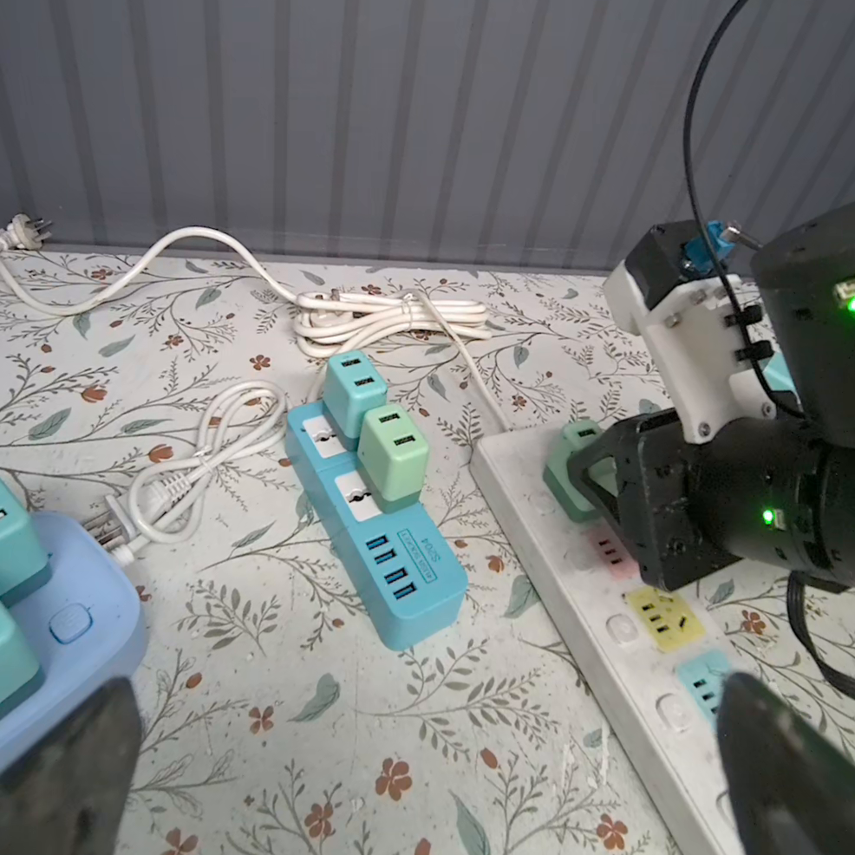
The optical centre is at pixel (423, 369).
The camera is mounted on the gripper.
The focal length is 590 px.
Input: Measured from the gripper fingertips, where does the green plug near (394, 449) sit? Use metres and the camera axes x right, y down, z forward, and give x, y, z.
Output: (-0.017, -0.013, 0.228)
